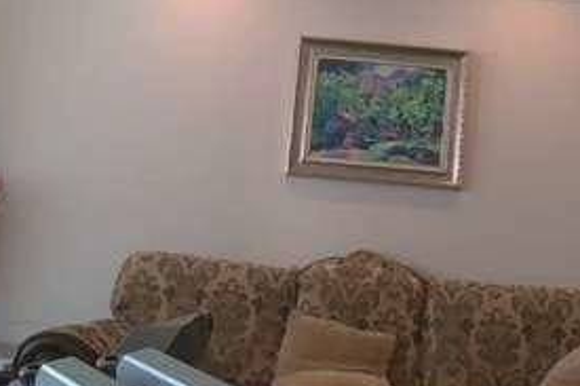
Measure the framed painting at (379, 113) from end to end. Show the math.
Real span: about 78.1 cm
Edges: (295, 106), (465, 121)
Span in pixels = sqrt((465 - 295)^2 + (121 - 106)^2) = 171 px
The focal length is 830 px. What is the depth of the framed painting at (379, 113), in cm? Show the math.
Distance from the camera = focal length * real span / span in pixels = 830 * 78.1 / 171 = 379.1 cm
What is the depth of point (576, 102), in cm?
383.5
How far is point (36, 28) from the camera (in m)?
3.827
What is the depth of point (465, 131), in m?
3.779
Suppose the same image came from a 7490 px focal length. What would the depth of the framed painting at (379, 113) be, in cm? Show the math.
Distance from the camera = focal length * real span / span in pixels = 7490 * 78.1 / 171 = 3420.9 cm
